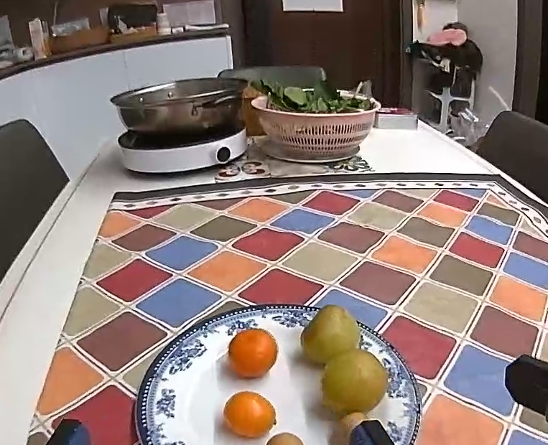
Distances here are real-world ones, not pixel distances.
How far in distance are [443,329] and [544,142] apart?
632mm

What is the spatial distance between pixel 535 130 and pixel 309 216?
59.4cm

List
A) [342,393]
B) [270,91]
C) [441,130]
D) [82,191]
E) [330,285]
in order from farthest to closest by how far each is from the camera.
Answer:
1. [441,130]
2. [270,91]
3. [82,191]
4. [330,285]
5. [342,393]

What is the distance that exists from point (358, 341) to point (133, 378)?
19.2cm

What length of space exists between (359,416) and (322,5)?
2364 millimetres

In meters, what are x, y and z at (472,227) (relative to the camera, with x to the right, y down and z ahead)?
(0.287, -0.003, 0.597)

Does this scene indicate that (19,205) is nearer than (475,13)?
Yes

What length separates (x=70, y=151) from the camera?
1863mm

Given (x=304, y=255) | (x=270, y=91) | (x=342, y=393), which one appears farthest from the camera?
(x=270, y=91)

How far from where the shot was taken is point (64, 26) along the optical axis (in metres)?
1.820

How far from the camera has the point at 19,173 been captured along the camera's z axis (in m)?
0.826

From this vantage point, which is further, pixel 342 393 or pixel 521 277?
pixel 521 277

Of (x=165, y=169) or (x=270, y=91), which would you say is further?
(x=270, y=91)

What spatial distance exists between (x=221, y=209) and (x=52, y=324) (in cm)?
31.0

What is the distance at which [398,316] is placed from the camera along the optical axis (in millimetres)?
418

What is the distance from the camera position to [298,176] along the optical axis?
2.501 feet

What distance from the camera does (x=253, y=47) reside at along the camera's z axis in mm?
2270

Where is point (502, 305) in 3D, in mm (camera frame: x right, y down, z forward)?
(251, 78, 431)

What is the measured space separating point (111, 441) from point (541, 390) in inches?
11.41

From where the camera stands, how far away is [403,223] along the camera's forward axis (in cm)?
60.0

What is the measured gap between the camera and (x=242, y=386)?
0.333 metres

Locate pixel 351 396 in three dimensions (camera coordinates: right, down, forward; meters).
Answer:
(0.056, 0.118, 0.287)

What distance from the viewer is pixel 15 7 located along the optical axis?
175.3 centimetres
